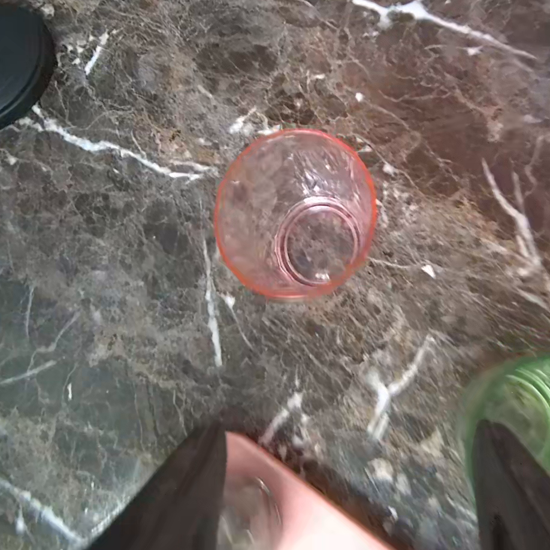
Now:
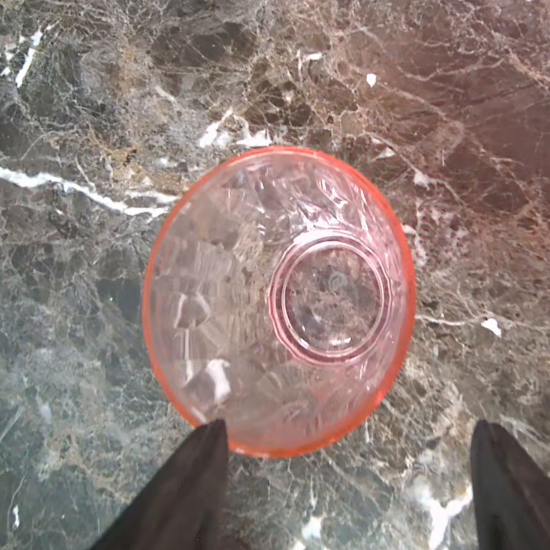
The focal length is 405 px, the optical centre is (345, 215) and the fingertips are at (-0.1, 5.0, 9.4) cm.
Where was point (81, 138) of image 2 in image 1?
[137, 117]
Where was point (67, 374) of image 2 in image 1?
[116, 289]
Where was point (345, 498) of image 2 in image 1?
[320, 381]
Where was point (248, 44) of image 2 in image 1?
[271, 62]
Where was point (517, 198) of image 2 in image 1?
[452, 186]
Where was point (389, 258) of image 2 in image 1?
[363, 220]
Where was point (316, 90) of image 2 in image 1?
[319, 100]
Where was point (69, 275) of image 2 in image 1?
[122, 218]
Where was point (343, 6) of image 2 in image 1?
[343, 43]
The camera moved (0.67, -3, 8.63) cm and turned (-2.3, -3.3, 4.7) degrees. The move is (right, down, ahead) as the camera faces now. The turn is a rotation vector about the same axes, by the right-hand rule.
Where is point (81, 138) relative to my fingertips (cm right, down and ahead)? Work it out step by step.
Same point in image 1: (137, 117)
Lens distortion: small
With the camera's turn undone = (137, 117) rotated by (2.3, 3.3, -4.7) degrees = (156, 119)
Parallax in x = 156 - 81 = 75 px
Pixels from centre = 156 - 345 = -189 px
Depth = (focal length * move right - pixels from centre * move ahead) / parallax = (405 * 0.67 - (-189) * 8.63) / 75 = (271.35 - (-1631.07)) / 75 = 1902.42 / 75 = 25.4 cm
Right of the camera ~ -16.6 cm
Down from the camera ~ -4.6 cm
Offset = (right, down, depth) - fingertips = (-16.6, -4.6, 25.4) - (-0.1, 5.0, 9.4) = (-16.5, -9.6, 16.0) cm
Would the fingertips close on that exact spot? no
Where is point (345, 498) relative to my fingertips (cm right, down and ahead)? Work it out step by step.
Same point in image 1: (320, 381)
Lens distortion: small
With the camera's turn undone = (320, 381) rotated by (2.3, 3.3, -4.7) degrees = (356, 363)
Parallax in y = 363 - 498 = -135 px
Pixels from centre = 363 - 215 = 148 px
Depth = (focal length * move down - pixels from centre * move ahead) / parallax = (405 * (-3) - 148 * 8.63) / (-135) = (-1215 - 1277.24) / (-135) = -2492.24 / (-135) = 18.5 cm
Right of the camera ~ 0.0 cm
Down from the camera ~ 12.1 cm
Offset = (right, down, depth) - fingertips = (0.0, 12.1, 18.5) - (-0.1, 5.0, 9.4) = (0.1, 7.1, 9.1) cm
Would the fingertips close on that exact spot? no
